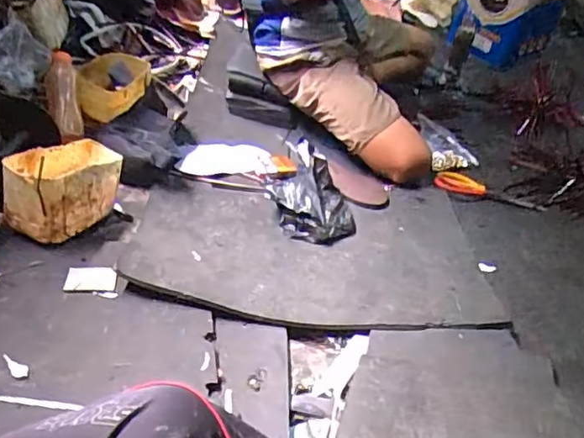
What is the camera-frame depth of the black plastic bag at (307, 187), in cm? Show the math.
Opposite edges: (287, 142), (336, 242)
Real size across the line of sight: about 21.9 cm
Apparent size = sqrt((336 - 287)^2 + (242 - 142)^2) = 111 px
Focal length: about 570 px
Depth = focal length * real size / apparent size = 570 * 21.9 / 111 = 112.5 cm
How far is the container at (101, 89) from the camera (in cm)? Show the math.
Opposite edges: (75, 82), (150, 82)
Real size across the line of sight: about 16.5 cm
Apparent size = 150 - 75 = 75 px
Depth = focal length * real size / apparent size = 570 * 16.5 / 75 = 125.4 cm
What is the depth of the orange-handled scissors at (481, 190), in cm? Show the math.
Opposite edges: (435, 174), (543, 210)
Real size across the line of sight: about 25.1 cm
Apparent size = sqrt((543 - 435)^2 + (210 - 174)^2) = 114 px
Depth = focal length * real size / apparent size = 570 * 25.1 / 114 = 125.5 cm
